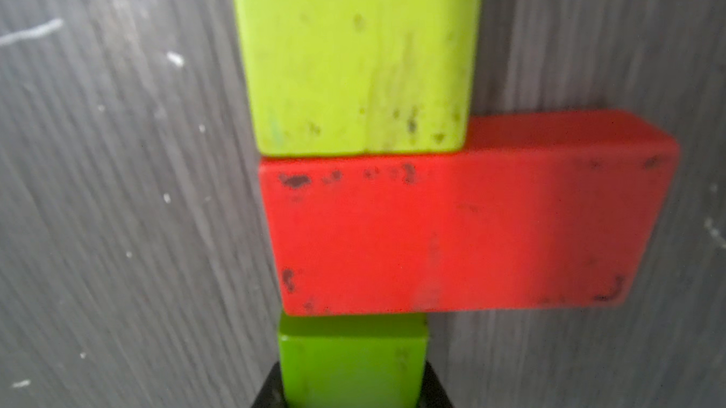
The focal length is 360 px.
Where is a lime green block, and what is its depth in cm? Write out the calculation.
Location: (351, 360)
Edges: (287, 402), (416, 402)
Size in pixels = 416 - 287 = 129 px
Real size ≈ 2.8 cm
Distance from the camera = focal length * real size / size in pixels = 360 * 2.8 / 129 = 7.8 cm
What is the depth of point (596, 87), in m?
0.063
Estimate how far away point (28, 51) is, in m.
0.061
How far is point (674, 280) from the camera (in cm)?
8.2
